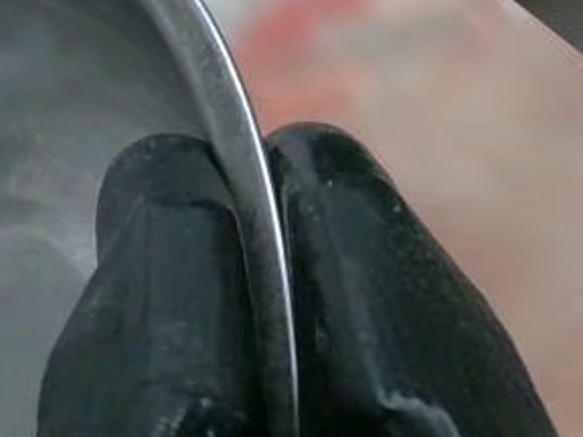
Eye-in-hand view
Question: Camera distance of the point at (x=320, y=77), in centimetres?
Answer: about 32.6 centimetres

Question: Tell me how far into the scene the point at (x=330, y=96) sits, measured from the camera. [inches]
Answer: about 12.3 inches

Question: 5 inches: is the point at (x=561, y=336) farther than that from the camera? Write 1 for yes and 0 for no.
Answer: 1

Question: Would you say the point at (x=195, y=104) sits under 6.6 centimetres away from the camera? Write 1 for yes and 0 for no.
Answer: 0

